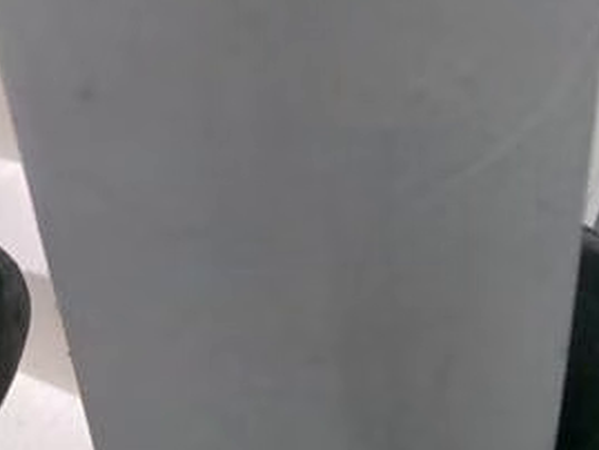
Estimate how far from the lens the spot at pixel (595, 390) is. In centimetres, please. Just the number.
7.2
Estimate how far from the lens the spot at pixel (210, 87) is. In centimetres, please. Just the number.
5.2
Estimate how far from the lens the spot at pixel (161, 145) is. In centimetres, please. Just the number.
5.4
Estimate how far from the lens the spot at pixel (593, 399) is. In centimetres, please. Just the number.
7.2
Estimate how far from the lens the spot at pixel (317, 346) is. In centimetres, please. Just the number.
5.9
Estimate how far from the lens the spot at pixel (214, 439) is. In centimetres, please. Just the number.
6.4
